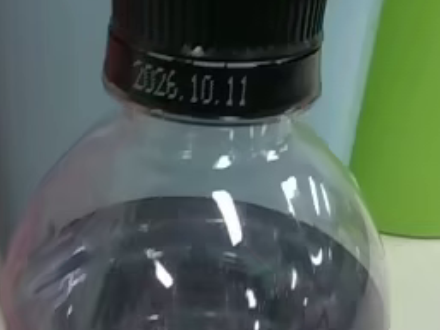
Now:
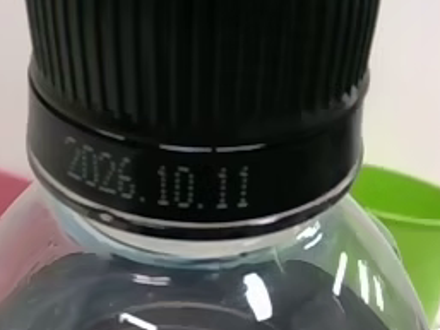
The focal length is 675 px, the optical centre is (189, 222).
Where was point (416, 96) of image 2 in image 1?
out of view
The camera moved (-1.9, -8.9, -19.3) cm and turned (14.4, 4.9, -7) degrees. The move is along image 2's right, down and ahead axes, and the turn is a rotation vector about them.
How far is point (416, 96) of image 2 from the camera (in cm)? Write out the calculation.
Same point in image 1: out of view, so can't triangulate
Depth by eye ≈ 65.1 cm
